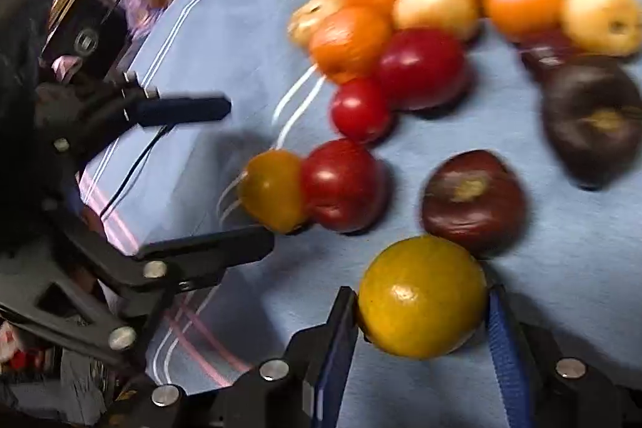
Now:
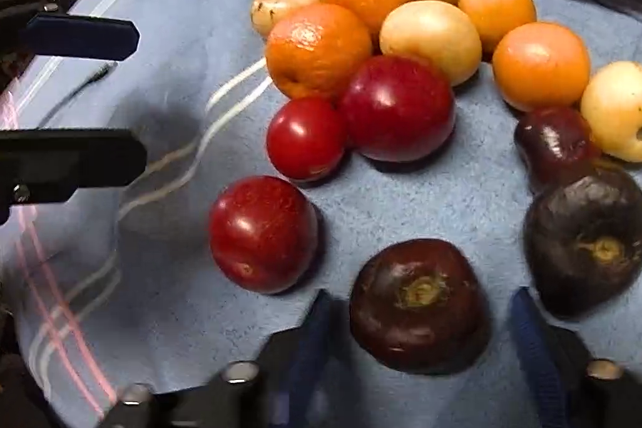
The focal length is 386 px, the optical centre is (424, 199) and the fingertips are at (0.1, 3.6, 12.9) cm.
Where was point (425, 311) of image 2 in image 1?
[477, 199]
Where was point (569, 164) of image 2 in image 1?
[561, 67]
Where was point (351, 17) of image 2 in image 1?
[368, 12]
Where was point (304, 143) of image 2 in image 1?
[358, 112]
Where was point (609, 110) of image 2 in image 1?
[580, 16]
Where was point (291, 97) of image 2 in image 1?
[340, 84]
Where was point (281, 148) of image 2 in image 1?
[342, 120]
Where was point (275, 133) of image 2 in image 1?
[334, 111]
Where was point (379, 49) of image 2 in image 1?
[396, 28]
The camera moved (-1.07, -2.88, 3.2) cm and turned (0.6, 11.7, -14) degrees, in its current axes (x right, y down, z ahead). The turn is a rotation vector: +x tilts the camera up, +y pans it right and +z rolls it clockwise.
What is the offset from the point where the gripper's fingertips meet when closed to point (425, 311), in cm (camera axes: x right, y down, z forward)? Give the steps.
Same point in image 1: (477, 199)
Lens distortion: small
With the camera's turn undone = (477, 199) rotated by (-0.6, -11.7, 14) degrees = (397, 206)
Disparity in y = 206 - 311 = -105 px
Pixels from centre = 206 - 199 = 7 px
Depth = (focal length * move down - pixels from centre * move ahead) / disparity = (386 * (-2.88) - 7 * 3.2) / (-105) = (-1111.68 - 22.4) / (-105) = -1134.08 / (-105) = 10.8 cm
Right of the camera = (x - centre x) * depth / focal length = (425 - 424) * 10.8 / 386 = 0.0 cm
Down from the camera = (y - centre y) * depth / focal length = (311 - 199) * 10.8 / 386 = 3.1 cm
Offset = (right, down, depth) - fingertips = (0.0, 3.1, 10.8) - (0.1, 3.6, 12.9) = (-0.1, -0.5, -2.1) cm
Between the fingers? yes
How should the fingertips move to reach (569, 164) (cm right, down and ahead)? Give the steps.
Same point in image 1: (561, 67)
Lens distortion: too large to triangulate
Depth ≈ 11.9 cm
Right of the camera ≈ 4.7 cm
Down from the camera ≈ -1.1 cm
Offset = (right, down, depth) - fingertips = (4.7, -1.1, 11.9) - (0.1, 3.6, 12.9) = (4.6, -4.7, -1.0) cm
Between the fingers? no
